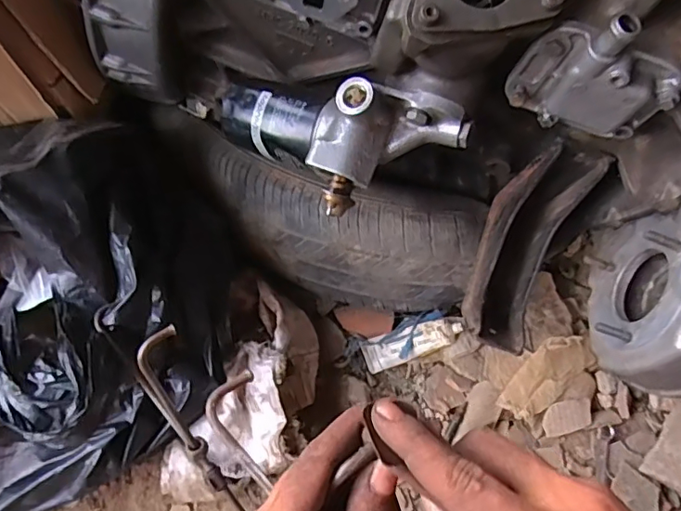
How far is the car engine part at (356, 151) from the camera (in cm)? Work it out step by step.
Endpoints: (227, 135), (469, 121)
Actual size ~ 21.5 cm
Size in the image = sqrt((469 - 227)**2 + (135 - 121)**2) = 242 px
Focal length ~ 530 px
Distance from the camera = focal length * actual size / size in the image = 530 * 21.5 / 242 = 47.1 cm
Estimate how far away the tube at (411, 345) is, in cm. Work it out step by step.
Endpoints: (364, 358), (462, 320)
Actual size ~ 13.4 cm
Size in the image = sqrt((462 - 364)**2 + (358 - 320)**2) = 105 px
Distance from the camera = focal length * actual size / size in the image = 530 * 13.4 / 105 = 67.6 cm
